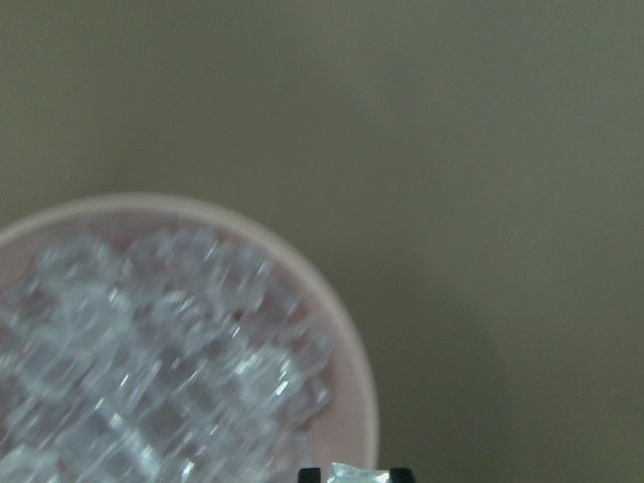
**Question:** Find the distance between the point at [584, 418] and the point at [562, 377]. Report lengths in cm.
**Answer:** ~3.2 centimeters.

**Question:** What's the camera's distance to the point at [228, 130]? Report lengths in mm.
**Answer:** ~274 millimeters.

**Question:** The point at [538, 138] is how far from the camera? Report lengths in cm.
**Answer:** ~29.5 centimeters.

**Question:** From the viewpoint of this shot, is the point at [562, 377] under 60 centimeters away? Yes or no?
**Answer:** Yes.

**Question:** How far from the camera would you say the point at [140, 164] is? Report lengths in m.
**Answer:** ~0.269 meters.

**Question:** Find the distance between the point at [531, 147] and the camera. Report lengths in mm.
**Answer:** ~295 millimeters.

